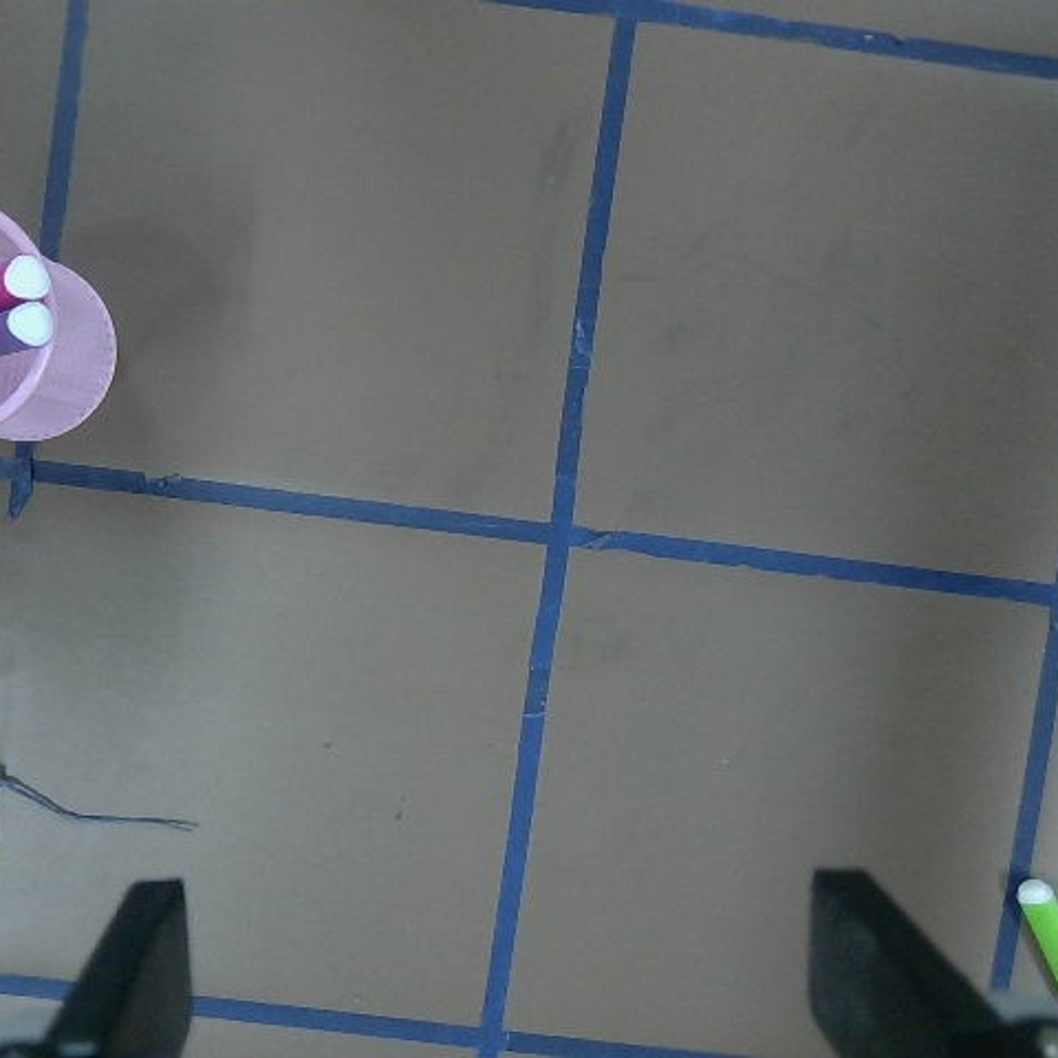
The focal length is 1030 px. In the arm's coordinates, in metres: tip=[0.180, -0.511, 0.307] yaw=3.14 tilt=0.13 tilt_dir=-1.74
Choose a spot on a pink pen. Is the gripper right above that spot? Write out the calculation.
Pink pen: at (18, 281)
Going straight down, the gripper lands at: (431, 666)
Error right in the picture ≈ -0.144 m
Error up in the picture ≈ 0.151 m
Picture right, in the arm's axes = (cos(yaw), sin(yaw)) = (cos(3.14), sin(3.14)) = (-1.000, 0.002)
Picture up, in the arm's axes = (-sin(yaw), cos(yaw)) = (-0.002, -1.000)
Move = error right · picture right + error up · picture up = -0.144 · (-1.000, 0.002) + 0.151 · (-0.002, -1.000) = (0.144, -0.151) m
Goal = tip + move = (0.180, -0.511) + (0.144, -0.151) = (0.324, -0.662) m
Length of the move = √(0.144² + (-0.151)²) = 0.209 m
Lined up (within 0.02 m)? 0.209 ≥ 0.02, so no
